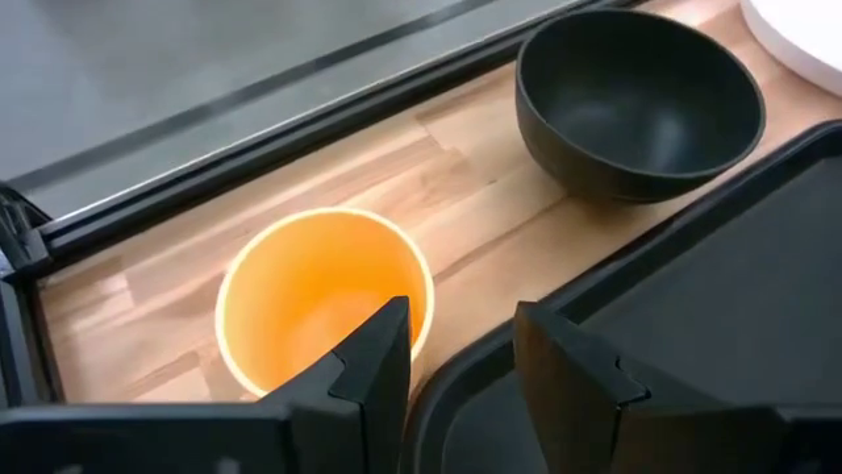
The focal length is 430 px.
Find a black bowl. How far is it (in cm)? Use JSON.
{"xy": [641, 119], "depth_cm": 33.3}
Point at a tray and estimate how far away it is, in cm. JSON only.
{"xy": [686, 289], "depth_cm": 29.2}
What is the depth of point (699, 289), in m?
0.293
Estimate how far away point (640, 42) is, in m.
0.313
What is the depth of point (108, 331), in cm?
25.5
